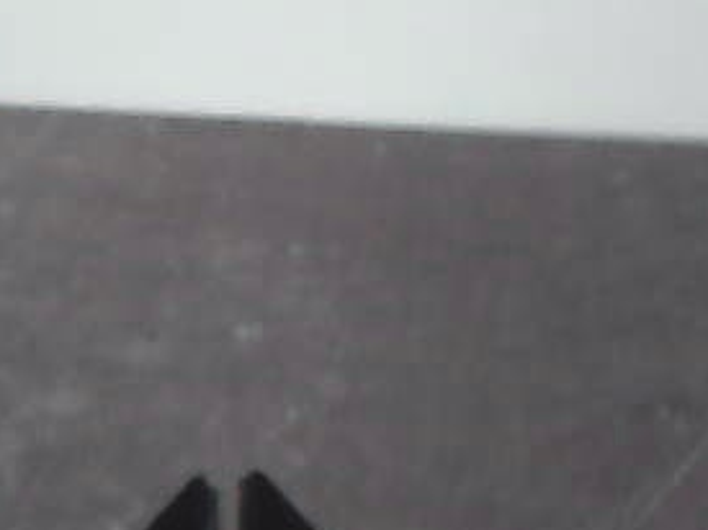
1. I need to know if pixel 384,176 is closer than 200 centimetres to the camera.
yes
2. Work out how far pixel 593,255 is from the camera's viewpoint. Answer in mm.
582 millimetres
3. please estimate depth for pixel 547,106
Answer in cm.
72.7 centimetres
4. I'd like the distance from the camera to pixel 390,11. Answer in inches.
27.6 inches
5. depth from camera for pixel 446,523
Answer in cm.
38.6 centimetres
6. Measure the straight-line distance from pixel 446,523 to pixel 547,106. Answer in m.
0.396 metres
